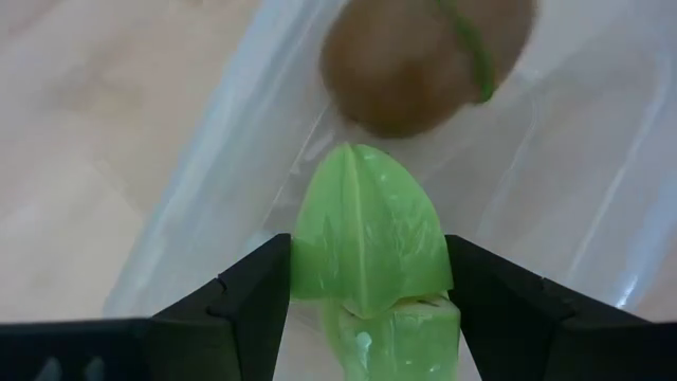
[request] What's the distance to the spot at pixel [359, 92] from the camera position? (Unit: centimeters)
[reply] Around 10.5 cm.
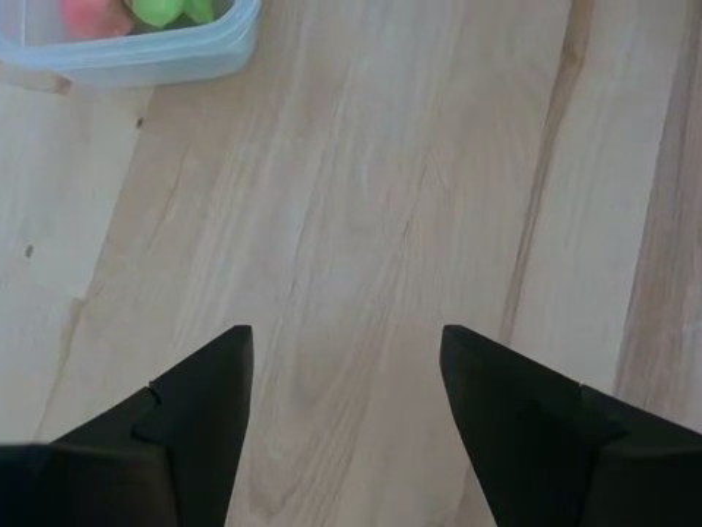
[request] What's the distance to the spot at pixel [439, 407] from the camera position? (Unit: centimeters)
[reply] Around 20.0 cm.
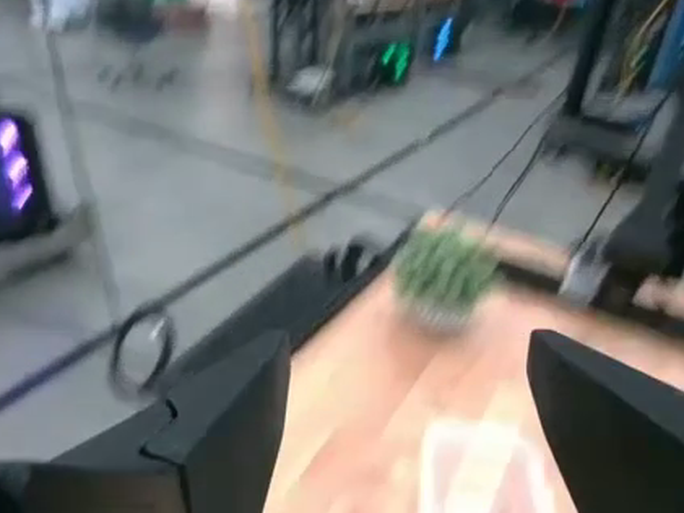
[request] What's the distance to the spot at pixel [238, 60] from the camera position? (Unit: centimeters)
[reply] Around 526.3 cm.
